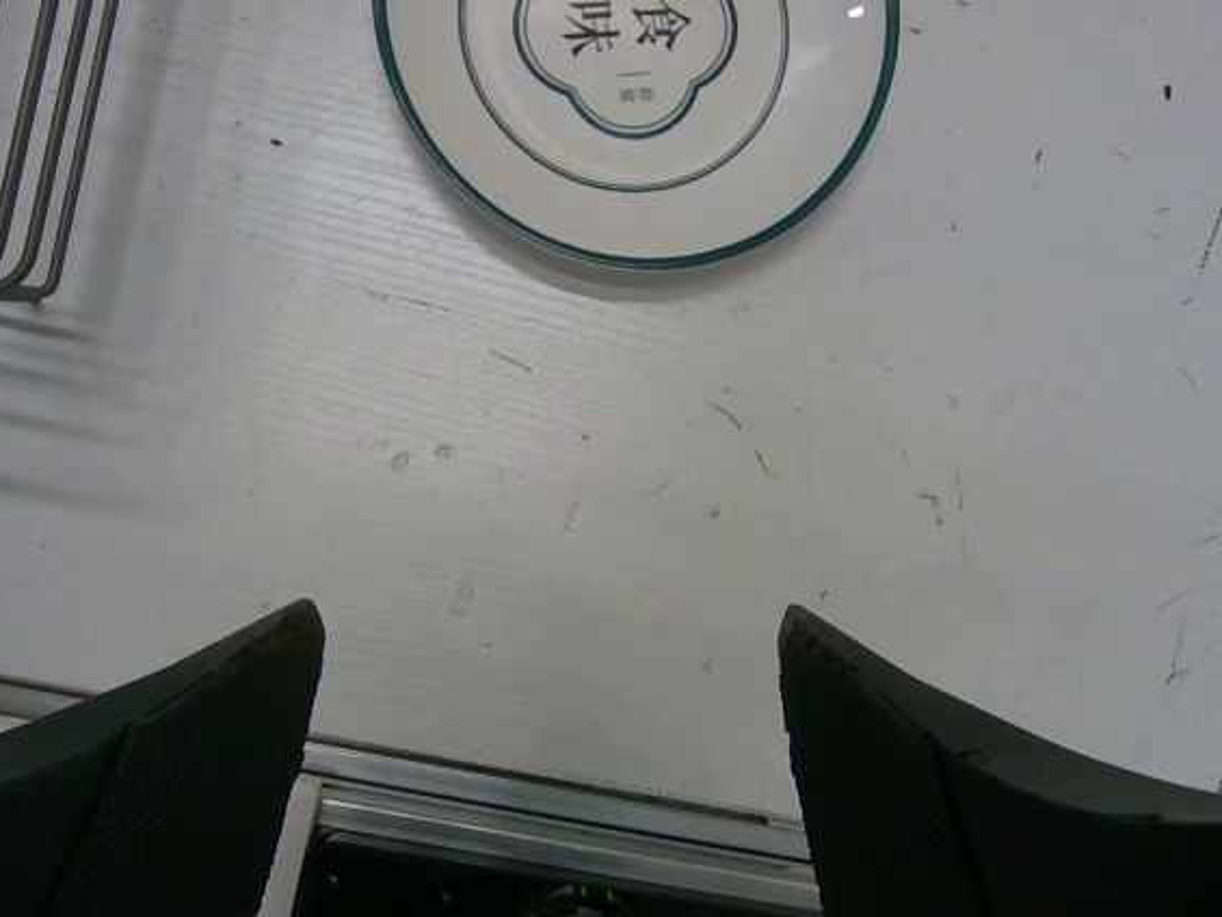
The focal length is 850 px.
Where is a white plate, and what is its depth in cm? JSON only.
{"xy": [652, 135], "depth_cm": 29.7}
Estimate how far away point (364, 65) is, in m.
0.290
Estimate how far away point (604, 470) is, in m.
0.305
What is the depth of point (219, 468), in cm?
29.0
